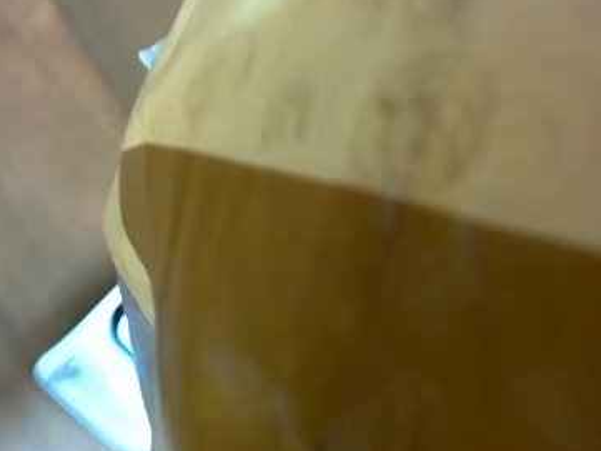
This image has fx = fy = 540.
front-most of the spot at (107, 380), the spot at (64, 125)	the spot at (107, 380)
depth of the spot at (102, 450)	316 mm
the spot at (74, 94) depth	398 mm
